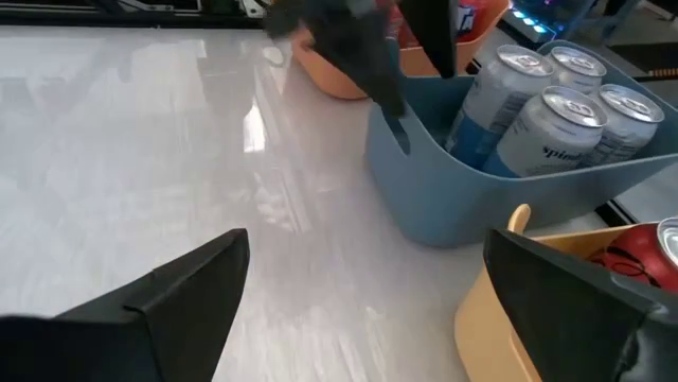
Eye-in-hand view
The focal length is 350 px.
If something struck the red can @ 639,255 on its right as seen in the photo, would the red can @ 639,255 move toward the edge or the middle of the frame?
A: the middle B: the edge
A
To keep a napkin apart from the red can @ 639,255, which side of the photo, right or left, should it be placed on?
A: left B: right
A
